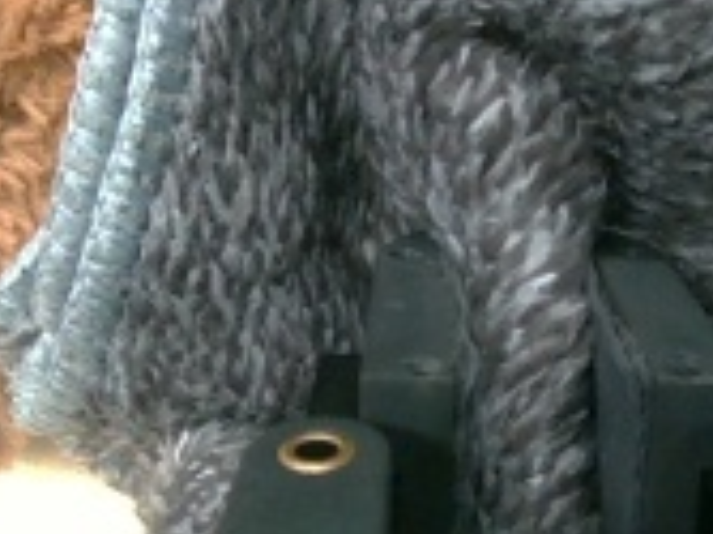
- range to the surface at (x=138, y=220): 0.094 meters
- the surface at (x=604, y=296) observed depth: 0.088 meters
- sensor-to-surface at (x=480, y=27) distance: 0.090 meters
